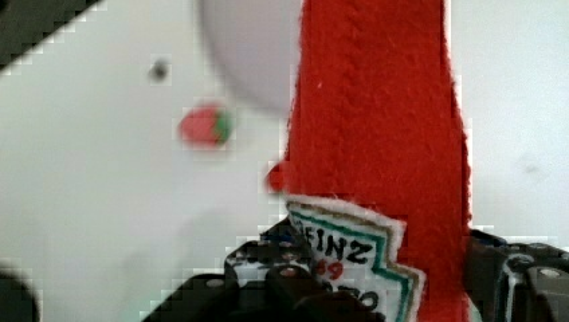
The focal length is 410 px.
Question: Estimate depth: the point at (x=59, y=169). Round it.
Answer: 43 cm.

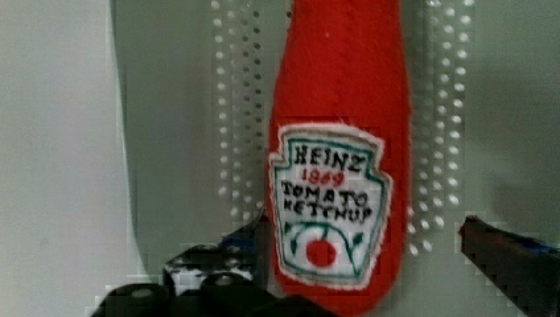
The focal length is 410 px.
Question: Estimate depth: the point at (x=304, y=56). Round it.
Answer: 16 cm.

